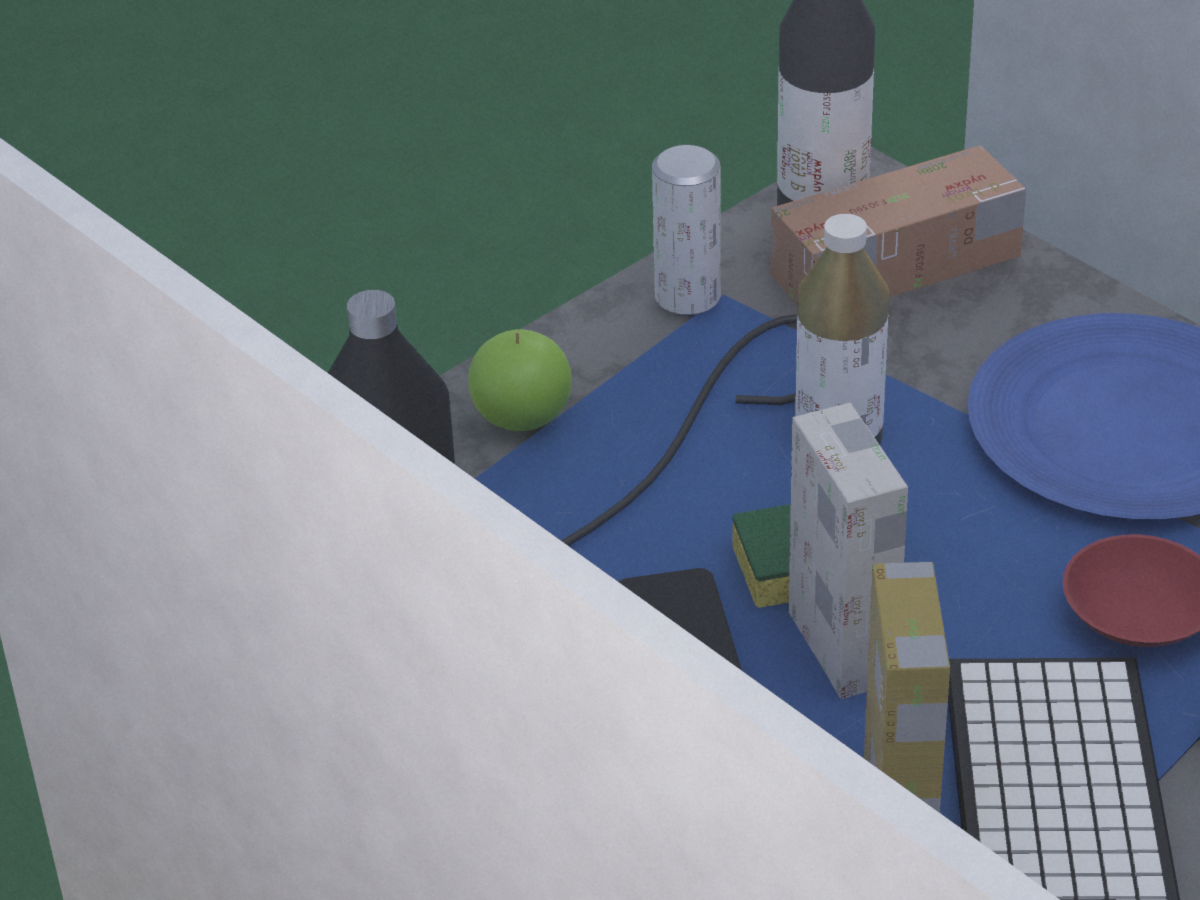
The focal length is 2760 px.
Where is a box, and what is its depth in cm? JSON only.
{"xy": [840, 537], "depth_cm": 179.2}
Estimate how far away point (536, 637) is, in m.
1.355
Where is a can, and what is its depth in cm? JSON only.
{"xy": [687, 230], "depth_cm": 214.8}
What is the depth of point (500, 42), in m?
4.009
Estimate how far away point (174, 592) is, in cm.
168.8
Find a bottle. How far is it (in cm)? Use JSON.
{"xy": [843, 327], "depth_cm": 198.2}
